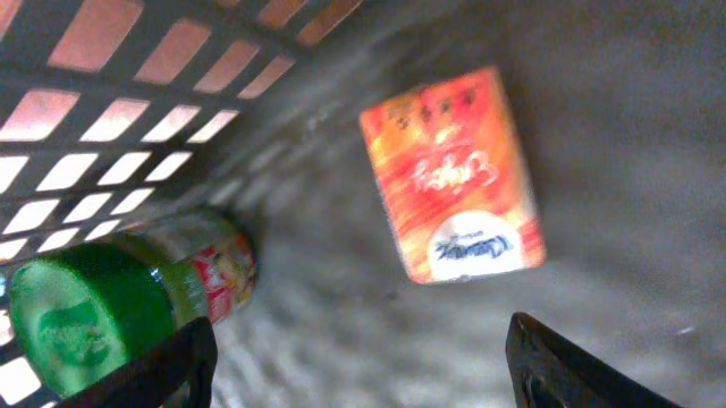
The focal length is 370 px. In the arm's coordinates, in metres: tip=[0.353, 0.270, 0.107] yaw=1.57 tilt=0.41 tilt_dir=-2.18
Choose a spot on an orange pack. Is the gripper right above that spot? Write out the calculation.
Orange pack: pixel (442, 145)
Going straight down, the gripper lands at: (413, 253)
Error right in the image ≈ 0.009 m
Error up in the image ≈ 0.045 m
Image right, in the arm's axes = (cos(yaw), sin(yaw)) = (cos(1.57), sin(1.57)) = (0.001, 1.000)
Image up, in the arm's axes = (-sin(yaw), cos(yaw)) = (-1.000, 0.001)
Move = error right * image right + error up * image up = 0.009 * (0.001, 1.000) + 0.045 * (-1.000, 0.001) = (-0.045, 0.009) m
New position = tip + move = (0.353, 0.270) + (-0.045, 0.009) = (0.308, 0.279) m
Distance to move = sqrt((-0.045)^2 + 0.009^2) = 0.046 m
Lined up (within 0.02 m)? 0.046 >= 0.02, so no
